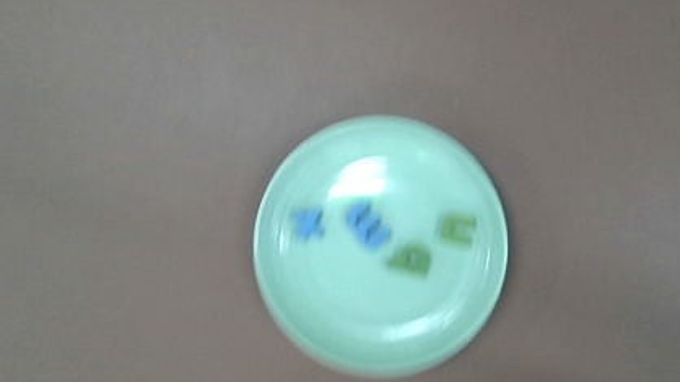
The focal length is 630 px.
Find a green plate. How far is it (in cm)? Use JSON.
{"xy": [381, 243], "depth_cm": 51.2}
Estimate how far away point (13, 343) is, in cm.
55.9
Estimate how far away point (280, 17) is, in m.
0.516
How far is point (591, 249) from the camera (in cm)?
49.7
